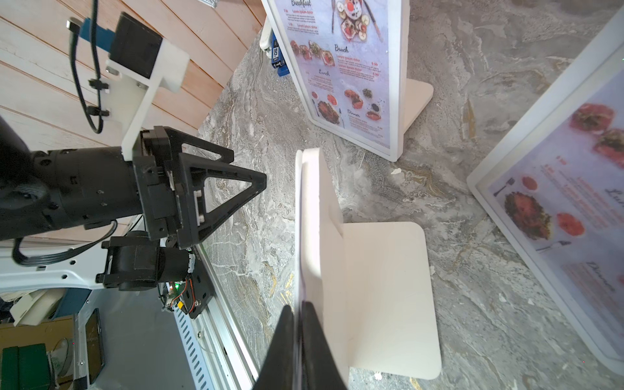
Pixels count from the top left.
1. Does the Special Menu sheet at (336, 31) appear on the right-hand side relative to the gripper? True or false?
true
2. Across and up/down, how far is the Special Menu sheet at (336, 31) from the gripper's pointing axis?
You'd move 33 millimetres right and 122 millimetres up.
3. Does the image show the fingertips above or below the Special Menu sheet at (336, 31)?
In the image, the fingertips are below the Special Menu sheet at (336, 31).
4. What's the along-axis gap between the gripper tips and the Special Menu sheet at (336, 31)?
Around 181 millimetres to go.
